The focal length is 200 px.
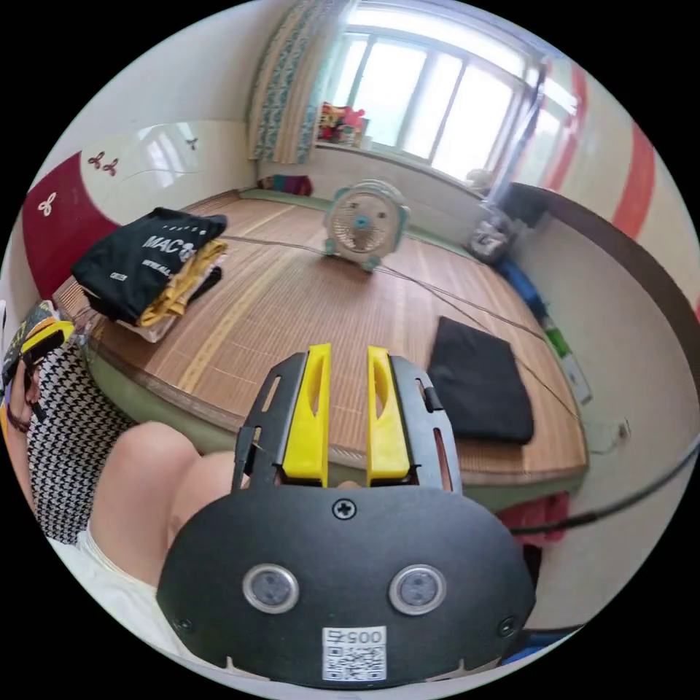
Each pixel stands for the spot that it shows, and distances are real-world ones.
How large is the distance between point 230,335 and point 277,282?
0.253 meters

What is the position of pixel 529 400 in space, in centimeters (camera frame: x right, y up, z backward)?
(55.7, -15.2, -48.4)

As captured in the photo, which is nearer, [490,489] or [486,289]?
[490,489]

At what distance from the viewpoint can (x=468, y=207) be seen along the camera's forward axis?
135.4cm

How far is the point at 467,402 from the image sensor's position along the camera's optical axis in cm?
45.0

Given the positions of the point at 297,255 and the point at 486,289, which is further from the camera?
the point at 486,289

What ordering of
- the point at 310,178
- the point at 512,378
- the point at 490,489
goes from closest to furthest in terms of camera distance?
the point at 490,489 → the point at 512,378 → the point at 310,178

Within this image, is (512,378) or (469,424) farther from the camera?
(512,378)

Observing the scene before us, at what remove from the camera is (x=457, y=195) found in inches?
51.64

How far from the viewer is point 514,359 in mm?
576

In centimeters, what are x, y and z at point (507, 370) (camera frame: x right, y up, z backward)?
(50.3, -5.7, -54.9)

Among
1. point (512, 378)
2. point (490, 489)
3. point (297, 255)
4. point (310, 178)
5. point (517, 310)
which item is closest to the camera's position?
point (490, 489)

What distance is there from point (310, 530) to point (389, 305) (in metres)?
0.704

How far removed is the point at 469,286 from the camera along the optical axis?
0.998m

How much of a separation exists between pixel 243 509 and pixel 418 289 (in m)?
0.887

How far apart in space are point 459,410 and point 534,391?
481mm

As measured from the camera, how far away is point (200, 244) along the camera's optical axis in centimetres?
41.3

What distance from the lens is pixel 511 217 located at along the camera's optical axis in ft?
3.866

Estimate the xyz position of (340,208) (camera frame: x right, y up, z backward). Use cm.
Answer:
(-5.0, 57.9, -69.9)

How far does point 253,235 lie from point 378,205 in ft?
2.000

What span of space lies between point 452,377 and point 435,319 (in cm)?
28.7

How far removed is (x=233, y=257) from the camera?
27.04 inches

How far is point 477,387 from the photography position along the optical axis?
0.492 m
